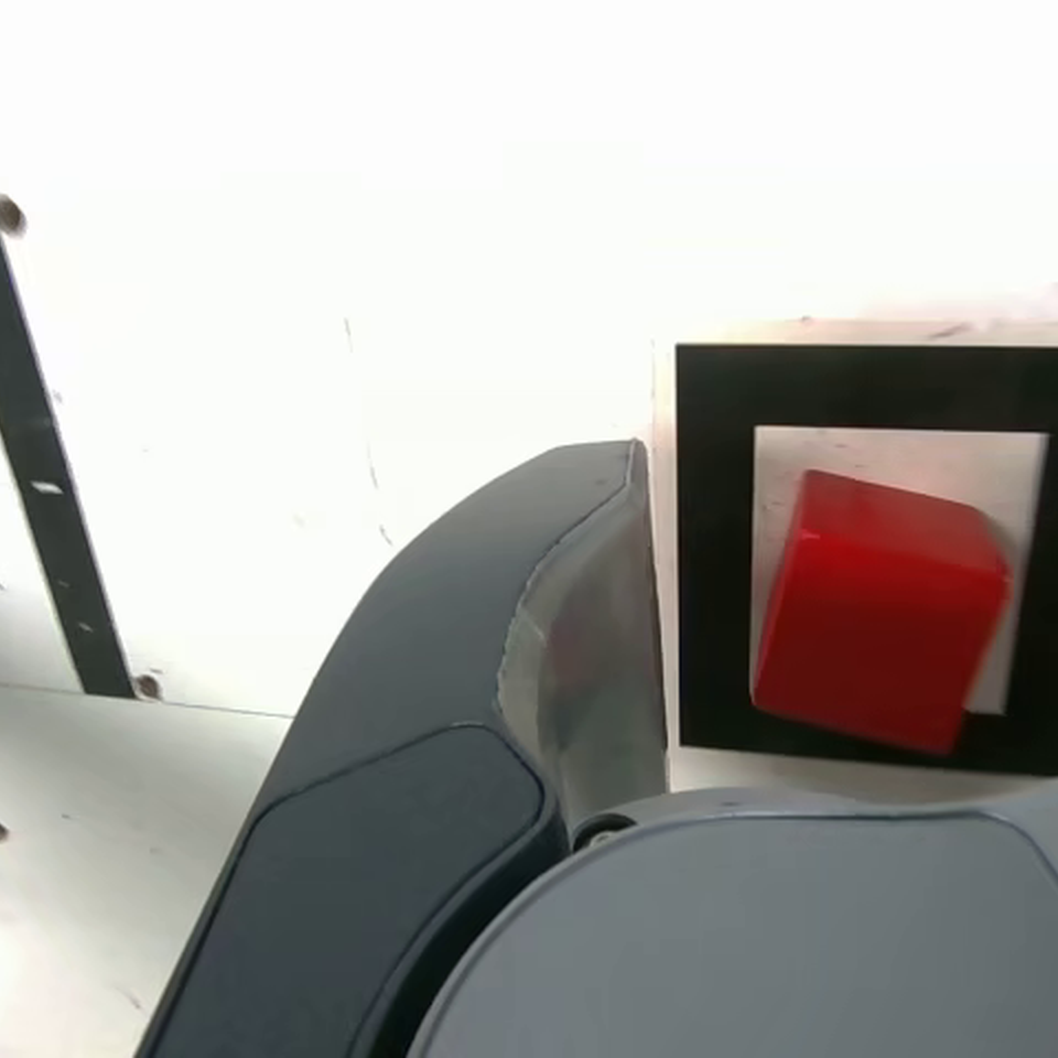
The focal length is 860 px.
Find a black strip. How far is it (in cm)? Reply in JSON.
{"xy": [18, 364], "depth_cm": 22.7}
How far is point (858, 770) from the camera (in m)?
0.221
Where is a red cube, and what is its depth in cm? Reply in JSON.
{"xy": [891, 594], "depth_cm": 16.5}
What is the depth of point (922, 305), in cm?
17.8
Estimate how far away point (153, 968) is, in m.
0.311
